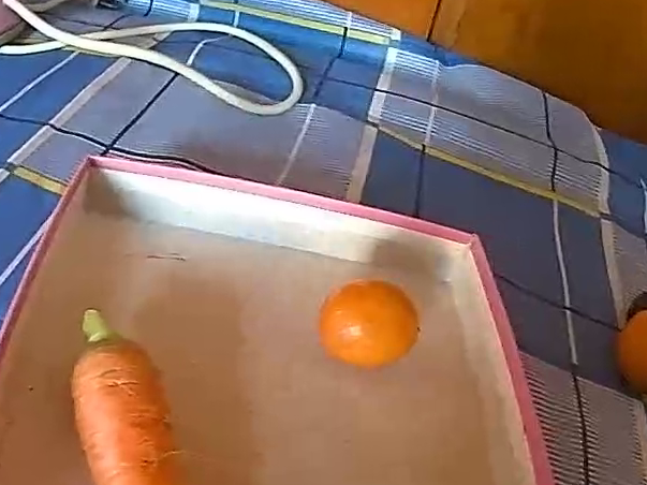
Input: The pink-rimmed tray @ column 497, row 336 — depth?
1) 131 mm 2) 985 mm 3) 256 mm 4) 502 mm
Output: 3) 256 mm
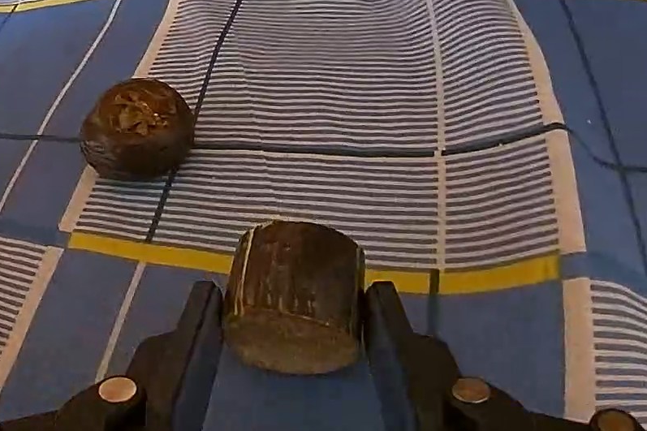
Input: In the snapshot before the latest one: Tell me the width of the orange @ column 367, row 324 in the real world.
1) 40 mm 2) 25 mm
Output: 1) 40 mm
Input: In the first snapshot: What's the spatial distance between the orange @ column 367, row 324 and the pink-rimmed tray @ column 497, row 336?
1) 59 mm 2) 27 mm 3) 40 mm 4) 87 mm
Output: 1) 59 mm
